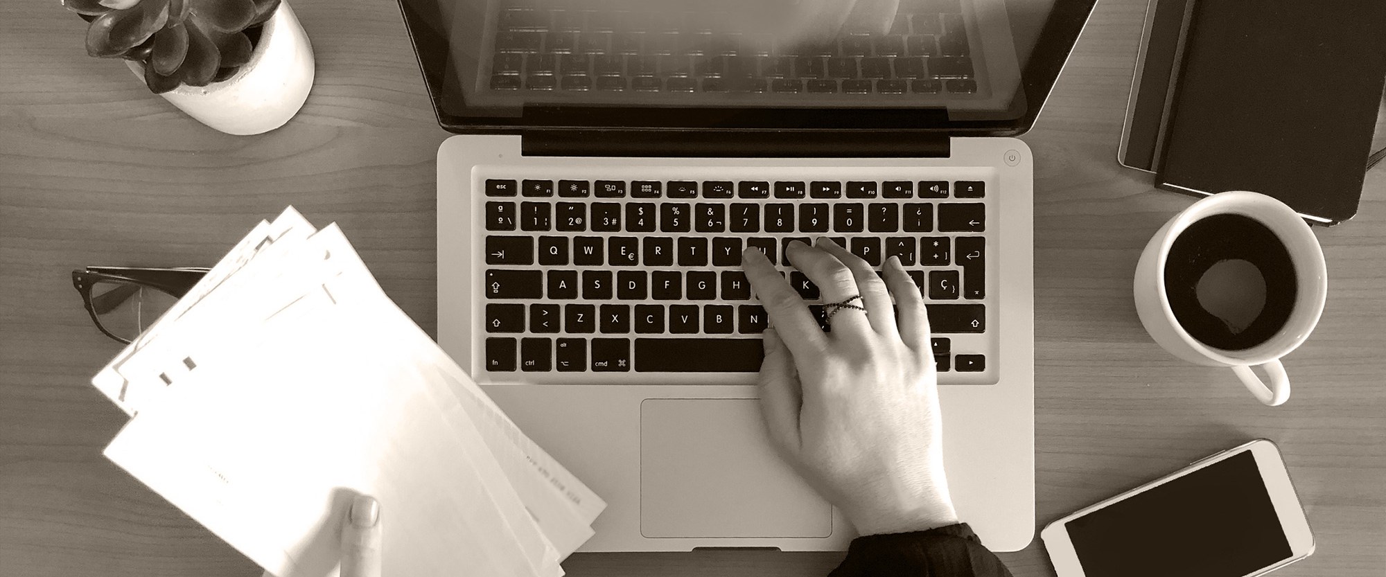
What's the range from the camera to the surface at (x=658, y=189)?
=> about 22 inches
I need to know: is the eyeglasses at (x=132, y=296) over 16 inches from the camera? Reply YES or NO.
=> YES
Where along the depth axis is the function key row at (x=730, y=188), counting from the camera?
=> about 22 inches
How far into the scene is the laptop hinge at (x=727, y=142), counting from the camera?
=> about 22 inches
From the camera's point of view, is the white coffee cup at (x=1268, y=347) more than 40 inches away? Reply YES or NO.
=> NO
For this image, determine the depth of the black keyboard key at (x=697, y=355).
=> about 22 inches
